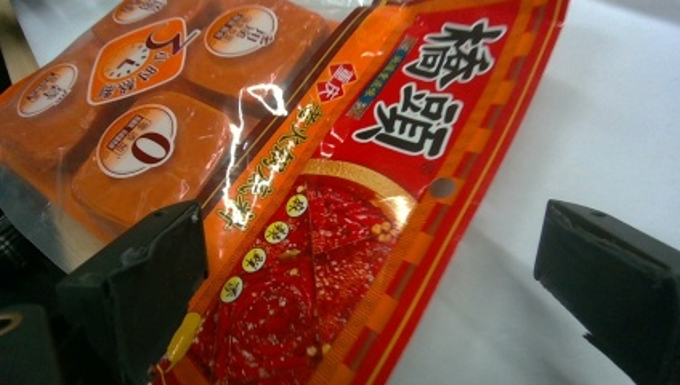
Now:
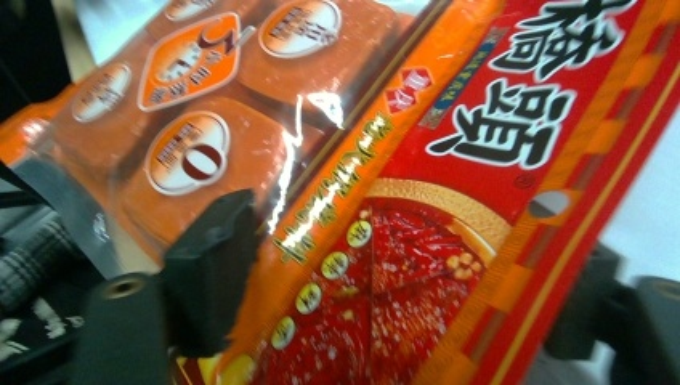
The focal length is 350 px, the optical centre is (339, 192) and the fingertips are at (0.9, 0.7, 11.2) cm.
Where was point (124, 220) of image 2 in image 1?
[72, 205]
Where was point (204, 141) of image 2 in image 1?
[153, 130]
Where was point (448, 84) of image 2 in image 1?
[370, 82]
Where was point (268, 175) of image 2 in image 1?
[213, 157]
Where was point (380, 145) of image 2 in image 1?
[313, 129]
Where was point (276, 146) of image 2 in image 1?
[220, 132]
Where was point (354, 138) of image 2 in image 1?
[290, 123]
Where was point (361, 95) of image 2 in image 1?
[295, 87]
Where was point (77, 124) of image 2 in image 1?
[21, 119]
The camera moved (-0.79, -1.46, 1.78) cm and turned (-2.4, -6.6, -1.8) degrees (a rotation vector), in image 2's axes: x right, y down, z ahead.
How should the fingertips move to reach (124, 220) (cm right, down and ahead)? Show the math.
Match in image 1: (72, 205)
Lens distortion: small
With the camera's turn undone = (72, 205) rotated by (2.4, 6.6, 1.8) degrees = (131, 183)
Parallax in y = 183 − 220 = -37 px
Pixels from centre = 183 − 192 = -9 px
Depth = (focal length × move down − pixels from centre × move ahead) / parallax = (350 × (-1.46) − (-9) × 1.78) / (-37) = (-511 − (-16.02)) / (-37) = -494.98 / (-37) = 13.4 cm
Right of the camera = (x − centre x) × depth / focal length = (124 − 339) × 13.4 / 350 = -8.2 cm
Down from the camera = (y − centre y) × depth / focal length = (220 − 192) × 13.4 / 350 = 1.1 cm
Offset = (right, down, depth) − fingertips = (-8.2, 1.1, 13.4) − (0.9, 0.7, 11.2) = (-9.1, 0.4, 2.2) cm
Would closing now pinch that exact spot? no
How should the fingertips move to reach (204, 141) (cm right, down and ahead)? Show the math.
Match in image 1: (153, 130)
Lens distortion: small
With the camera's turn undone = (153, 130) rotated by (2.4, 6.6, 1.8) degrees = (203, 113)
Parallax in y = 113 − 141 = -28 px
Pixels from centre = 113 − 192 = -79 px
Depth = (focal length × move down − pixels from centre × move ahead) / parallax = (350 × (-1.46) − (-79) × 1.78) / (-28) = (-511 − (-140.62)) / (-28) = -370.38 / (-28) = 13.2 cm
Right of the camera = (x − centre x) × depth / focal length = (204 − 339) × 13.2 / 350 = -5.1 cm
Down from the camera = (y − centre y) × depth / focal length = (141 − 192) × 13.2 / 350 = -1.9 cm
Offset = (right, down, depth) − fingertips = (-5.1, -1.9, 13.2) − (0.9, 0.7, 11.2) = (-6.0, -2.6, 2.0) cm
Would closing now pinch that exact spot? no
